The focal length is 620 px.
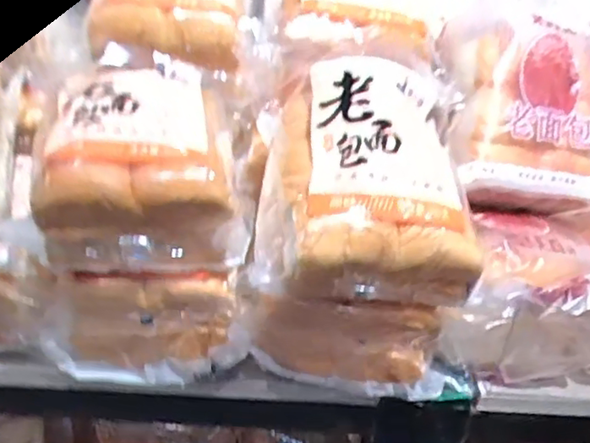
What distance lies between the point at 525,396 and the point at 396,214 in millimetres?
245

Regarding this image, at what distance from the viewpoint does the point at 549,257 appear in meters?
0.511

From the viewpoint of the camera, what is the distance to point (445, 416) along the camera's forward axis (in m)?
0.561

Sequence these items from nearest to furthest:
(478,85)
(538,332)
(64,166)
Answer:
(64,166)
(538,332)
(478,85)

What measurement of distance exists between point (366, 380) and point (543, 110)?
0.291 metres

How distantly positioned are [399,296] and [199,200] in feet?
0.536

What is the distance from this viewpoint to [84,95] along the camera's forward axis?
1.557 ft

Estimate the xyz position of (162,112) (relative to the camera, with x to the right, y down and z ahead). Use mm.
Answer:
(-97, -80, 457)

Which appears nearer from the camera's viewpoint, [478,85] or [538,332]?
[538,332]

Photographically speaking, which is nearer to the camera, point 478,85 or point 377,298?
point 377,298

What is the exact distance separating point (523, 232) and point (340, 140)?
20.3 centimetres

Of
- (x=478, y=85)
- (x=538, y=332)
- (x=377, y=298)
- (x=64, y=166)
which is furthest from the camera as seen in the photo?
(x=478, y=85)

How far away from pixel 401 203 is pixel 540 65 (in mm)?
242

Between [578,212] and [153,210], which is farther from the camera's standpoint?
[578,212]

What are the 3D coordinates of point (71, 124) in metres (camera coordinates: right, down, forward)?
(-0.158, -0.069, 0.442)

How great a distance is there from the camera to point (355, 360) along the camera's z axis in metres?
0.511

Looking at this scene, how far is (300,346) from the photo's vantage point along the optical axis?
0.505 metres

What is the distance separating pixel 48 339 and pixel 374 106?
32.1 cm

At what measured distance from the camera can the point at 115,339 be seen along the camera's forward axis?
506 millimetres

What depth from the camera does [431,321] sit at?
0.494m

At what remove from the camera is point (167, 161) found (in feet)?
1.422

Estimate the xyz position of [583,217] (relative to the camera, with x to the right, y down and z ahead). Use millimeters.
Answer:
(286, -4, 618)

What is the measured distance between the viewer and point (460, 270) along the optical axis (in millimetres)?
458
